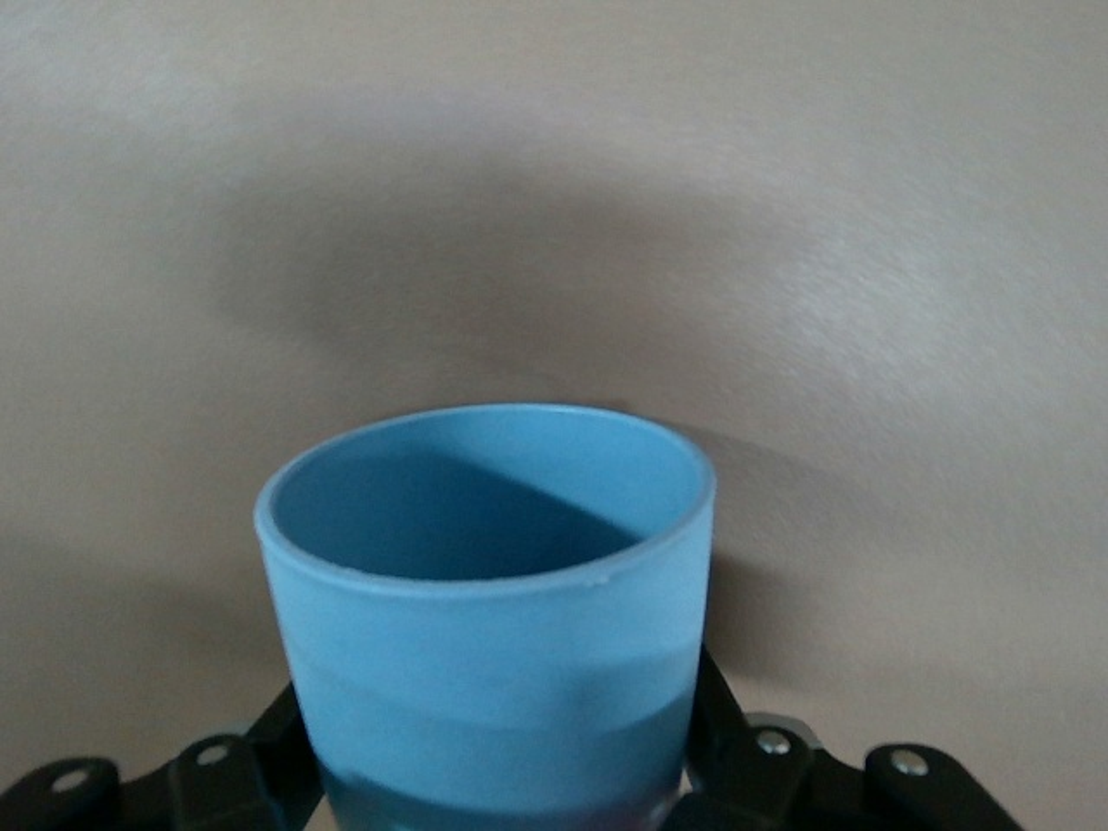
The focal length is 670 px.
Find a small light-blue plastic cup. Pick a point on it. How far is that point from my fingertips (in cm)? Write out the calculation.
Where the fingertips would meet: pixel (514, 661), depth: about 16.4 cm
Small light-blue plastic cup: pixel (490, 657), depth: about 9.0 cm
Ahead = object depth - fingertip depth = 9.0 - 16.4 = -7.4 cm
Right of the fingertips: about 0.2 cm
Down from the fingertips: about -2.8 cm
Distance = sqrt(ahead^2 + right^2 + down^2) = sqrt((-7.4)^2 + 0.2^2 + (-2.8)^2) = 7.9 cm
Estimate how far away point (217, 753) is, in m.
0.108
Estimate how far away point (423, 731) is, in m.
0.096
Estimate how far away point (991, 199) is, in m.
0.130
